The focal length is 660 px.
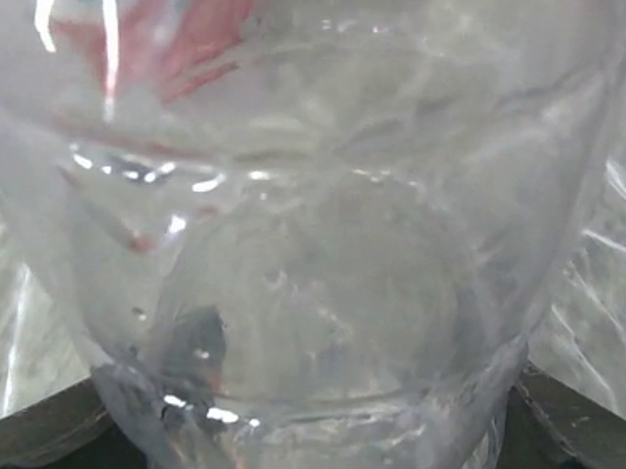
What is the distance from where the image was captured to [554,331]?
23.1 cm

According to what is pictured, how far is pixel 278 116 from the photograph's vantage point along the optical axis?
27.8 cm

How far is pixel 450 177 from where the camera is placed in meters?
0.261

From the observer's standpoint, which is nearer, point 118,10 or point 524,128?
point 524,128

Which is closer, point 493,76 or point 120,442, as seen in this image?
point 120,442

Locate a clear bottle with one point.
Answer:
(320, 264)

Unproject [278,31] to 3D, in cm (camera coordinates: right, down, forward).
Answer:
(-1.4, -8.8, 28.8)

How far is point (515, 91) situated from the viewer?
0.265 metres

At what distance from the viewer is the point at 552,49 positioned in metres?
0.269

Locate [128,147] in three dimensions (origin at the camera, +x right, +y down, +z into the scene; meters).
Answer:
(-0.076, -0.036, 0.280)

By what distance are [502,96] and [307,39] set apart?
0.283ft

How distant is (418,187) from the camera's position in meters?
0.262

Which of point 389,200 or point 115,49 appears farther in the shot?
point 115,49

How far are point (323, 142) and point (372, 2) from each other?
0.219 feet

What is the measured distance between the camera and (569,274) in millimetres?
236

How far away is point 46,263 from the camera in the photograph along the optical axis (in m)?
0.290

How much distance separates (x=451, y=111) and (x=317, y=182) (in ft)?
0.204

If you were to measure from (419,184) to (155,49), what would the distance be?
129 millimetres
